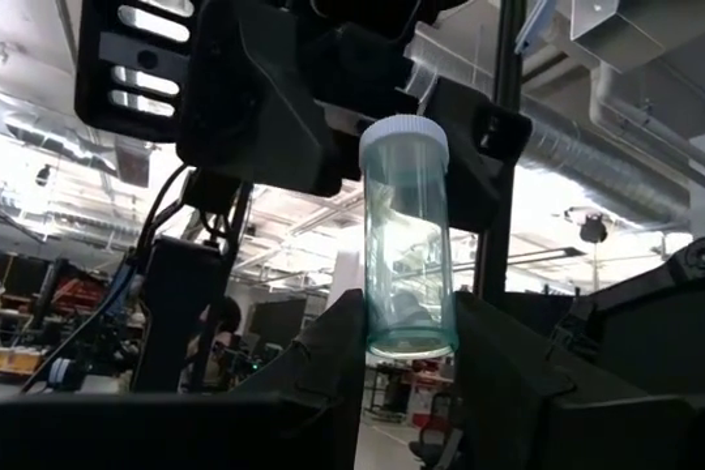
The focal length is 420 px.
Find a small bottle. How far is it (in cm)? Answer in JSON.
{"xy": [405, 157], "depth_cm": 11.1}
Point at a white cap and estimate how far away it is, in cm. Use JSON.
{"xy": [414, 124], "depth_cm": 11.4}
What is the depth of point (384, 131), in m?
0.114
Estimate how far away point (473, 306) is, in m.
0.095
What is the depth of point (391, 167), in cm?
11.1
